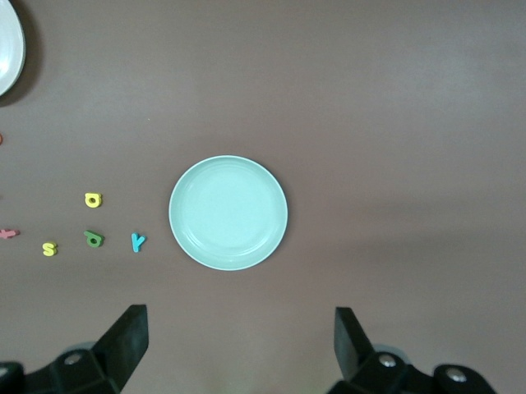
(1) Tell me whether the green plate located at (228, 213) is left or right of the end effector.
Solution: left
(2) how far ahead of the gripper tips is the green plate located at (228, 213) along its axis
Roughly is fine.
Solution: 15in in the pointing direction.
